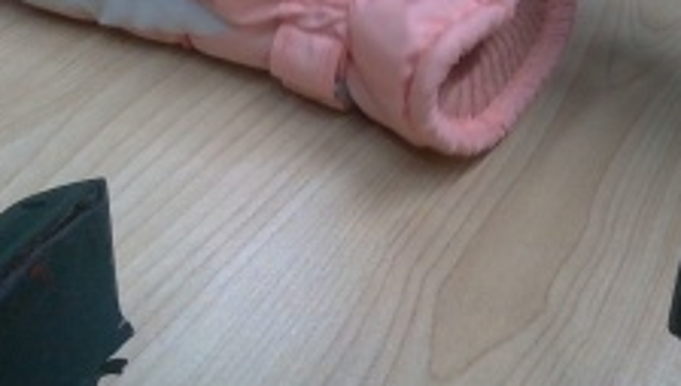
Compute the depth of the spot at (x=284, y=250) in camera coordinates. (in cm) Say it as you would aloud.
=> sixteen centimetres
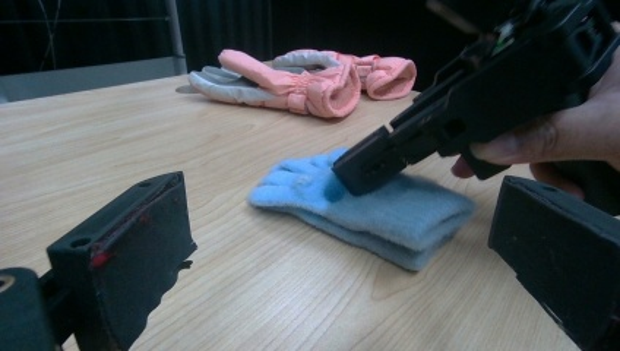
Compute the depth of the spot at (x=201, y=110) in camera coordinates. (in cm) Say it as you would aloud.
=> thirty-eight centimetres
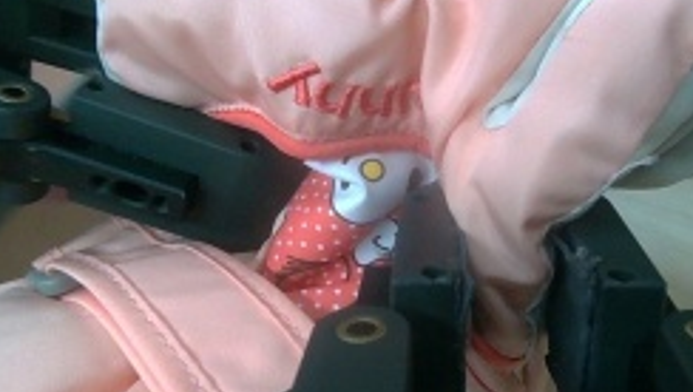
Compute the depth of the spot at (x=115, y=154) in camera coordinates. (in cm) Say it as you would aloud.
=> eleven centimetres
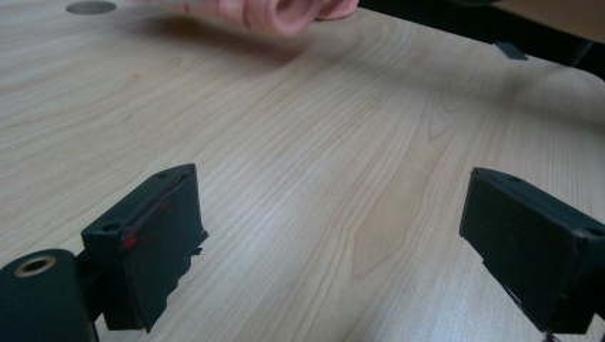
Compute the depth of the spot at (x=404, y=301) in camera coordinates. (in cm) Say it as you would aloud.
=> thirteen centimetres
